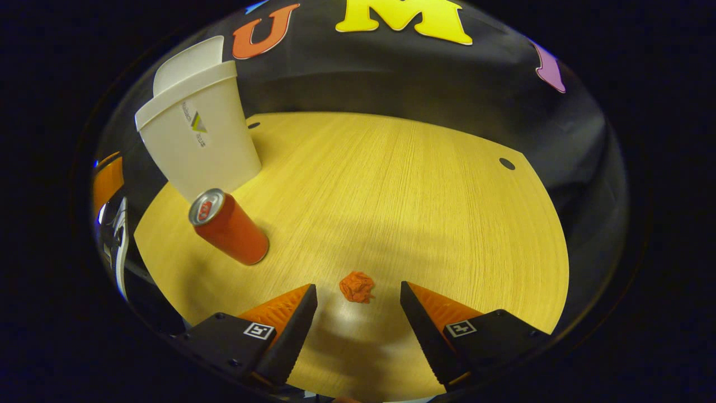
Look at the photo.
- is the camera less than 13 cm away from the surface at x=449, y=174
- No
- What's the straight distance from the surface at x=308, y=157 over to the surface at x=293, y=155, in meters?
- It's about 0.039 m.
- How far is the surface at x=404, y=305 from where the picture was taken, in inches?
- 5.2 in from the camera.
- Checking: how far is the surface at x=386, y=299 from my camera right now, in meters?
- Roughly 0.181 m from the viewpoint.
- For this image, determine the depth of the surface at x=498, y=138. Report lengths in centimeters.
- 39.7 cm or so.
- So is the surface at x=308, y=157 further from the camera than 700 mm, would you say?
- No
